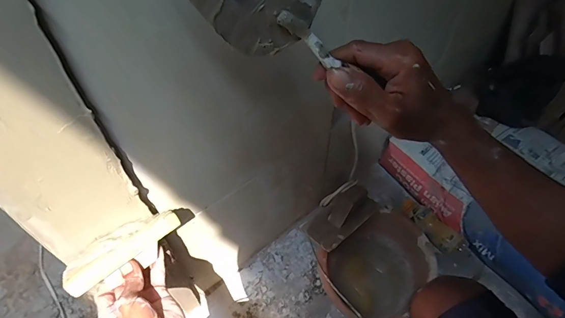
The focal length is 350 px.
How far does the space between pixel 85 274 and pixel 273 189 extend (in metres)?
0.41

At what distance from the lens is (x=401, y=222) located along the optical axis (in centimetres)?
75.9

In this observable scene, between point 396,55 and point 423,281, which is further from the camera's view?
point 423,281

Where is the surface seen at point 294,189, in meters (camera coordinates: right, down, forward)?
(0.029, 0.071, 0.808)

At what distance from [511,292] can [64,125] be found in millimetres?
904

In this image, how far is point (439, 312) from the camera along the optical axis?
41.1 cm

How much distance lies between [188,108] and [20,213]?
0.715 ft

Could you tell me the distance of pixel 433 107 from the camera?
30.4cm

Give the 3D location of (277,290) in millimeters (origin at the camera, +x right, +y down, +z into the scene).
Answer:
(-11, 308, 812)

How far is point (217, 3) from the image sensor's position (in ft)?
0.83

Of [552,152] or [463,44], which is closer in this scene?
[552,152]

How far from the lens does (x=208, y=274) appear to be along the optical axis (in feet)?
2.45

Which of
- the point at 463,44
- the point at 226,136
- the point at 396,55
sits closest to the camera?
the point at 396,55

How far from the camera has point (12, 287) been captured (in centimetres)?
89.2

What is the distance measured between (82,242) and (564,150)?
3.275 feet

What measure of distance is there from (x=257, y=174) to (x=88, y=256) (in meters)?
0.33

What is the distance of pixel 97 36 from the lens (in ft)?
1.06

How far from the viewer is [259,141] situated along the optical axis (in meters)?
0.62

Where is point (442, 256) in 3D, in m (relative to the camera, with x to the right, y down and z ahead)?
(0.386, 0.235, 0.838)

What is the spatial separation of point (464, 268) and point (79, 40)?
0.88 m

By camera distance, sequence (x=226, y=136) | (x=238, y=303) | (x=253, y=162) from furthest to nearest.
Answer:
(x=238, y=303), (x=253, y=162), (x=226, y=136)

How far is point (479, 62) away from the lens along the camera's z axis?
941 millimetres
